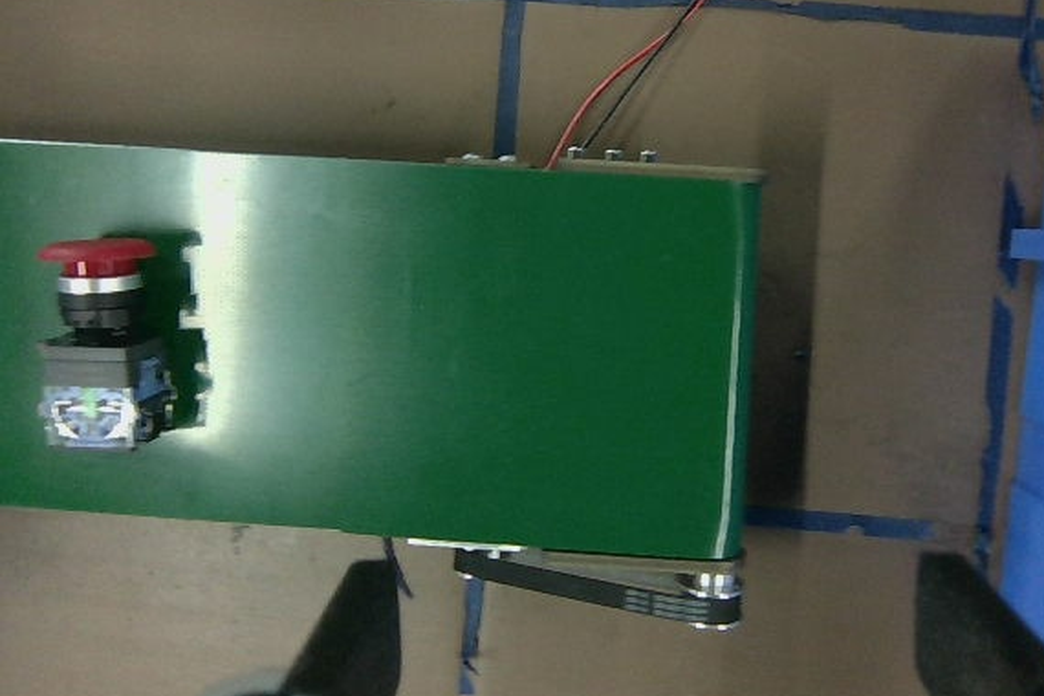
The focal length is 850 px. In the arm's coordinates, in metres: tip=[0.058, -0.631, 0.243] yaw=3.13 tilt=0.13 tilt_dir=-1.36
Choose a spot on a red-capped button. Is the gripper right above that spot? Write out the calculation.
Red-capped button: pixel (92, 259)
Spot straight below the gripper: (635, 419)
Offset right in the picture ≈ -0.208 m
Offset up in the picture ≈ 0.069 m
Picture right, in the arm's axes = (cos(yaw), sin(yaw)) = (cos(3.13), sin(3.13)) = (-1.000, 0.012)
Picture up, in the arm's axes = (-sin(yaw), cos(yaw)) = (-0.012, -1.000)
Move = offset right × picture right + offset up × picture up = -0.208 × (-1.000, 0.012) + 0.069 × (-0.012, -1.000) = (0.207, -0.071) m
Goal = tip + move = (0.058, -0.631) + (0.207, -0.071) = (0.265, -0.702) m
Distance to move = √(0.207² + (-0.071)²) = 0.219 m
Lined up (within 0.02 m)? 0.219 ≥ 0.02, so no
